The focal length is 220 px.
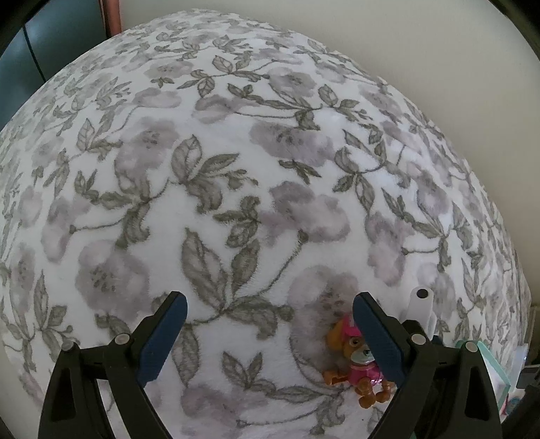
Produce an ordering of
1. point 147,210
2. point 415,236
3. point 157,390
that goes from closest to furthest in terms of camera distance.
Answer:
point 157,390 → point 147,210 → point 415,236

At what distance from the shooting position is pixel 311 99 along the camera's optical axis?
225 millimetres

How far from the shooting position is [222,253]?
5.73 inches

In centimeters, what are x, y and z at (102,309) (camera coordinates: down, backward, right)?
(6.4, -11.3, -12.5)

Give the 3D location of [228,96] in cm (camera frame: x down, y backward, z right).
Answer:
(-13.4, -20.6, -4.5)

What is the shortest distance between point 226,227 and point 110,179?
0.118m

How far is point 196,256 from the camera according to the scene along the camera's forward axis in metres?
0.141

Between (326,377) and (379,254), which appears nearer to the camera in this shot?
(326,377)

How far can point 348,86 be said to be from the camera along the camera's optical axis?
255 millimetres

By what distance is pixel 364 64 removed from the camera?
308mm

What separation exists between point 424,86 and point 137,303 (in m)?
0.502

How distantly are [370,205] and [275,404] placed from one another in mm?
181

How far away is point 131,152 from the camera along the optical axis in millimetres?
163

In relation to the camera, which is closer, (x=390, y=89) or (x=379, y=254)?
(x=379, y=254)

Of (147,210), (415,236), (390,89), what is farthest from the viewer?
(390,89)

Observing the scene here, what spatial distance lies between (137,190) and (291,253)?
0.133 meters

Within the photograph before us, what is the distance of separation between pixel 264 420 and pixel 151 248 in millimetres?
151

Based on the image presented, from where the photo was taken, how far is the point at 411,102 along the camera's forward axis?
0.932 feet

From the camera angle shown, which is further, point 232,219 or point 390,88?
point 390,88

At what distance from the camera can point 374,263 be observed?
16.1cm

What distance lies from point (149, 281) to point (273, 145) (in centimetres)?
14.8

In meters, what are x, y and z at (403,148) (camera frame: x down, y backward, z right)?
(-0.090, -0.219, 0.163)

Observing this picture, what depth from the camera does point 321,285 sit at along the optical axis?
148mm
